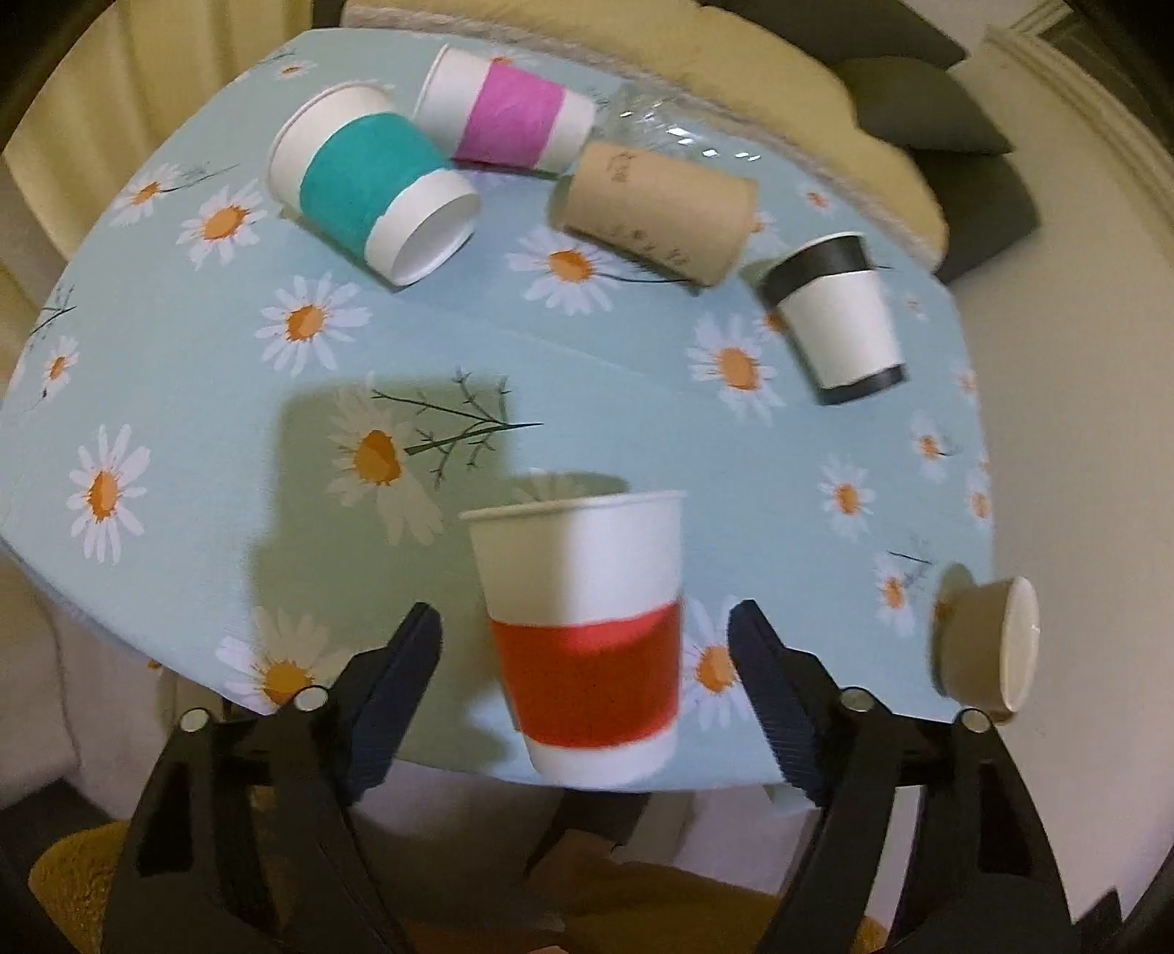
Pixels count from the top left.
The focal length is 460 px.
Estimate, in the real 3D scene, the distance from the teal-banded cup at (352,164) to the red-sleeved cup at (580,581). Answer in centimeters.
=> ~17.8cm
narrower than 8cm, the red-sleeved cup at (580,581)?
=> yes
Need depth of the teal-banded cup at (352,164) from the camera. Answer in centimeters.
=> ~12.5cm
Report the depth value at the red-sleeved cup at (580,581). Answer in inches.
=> ~4.6in
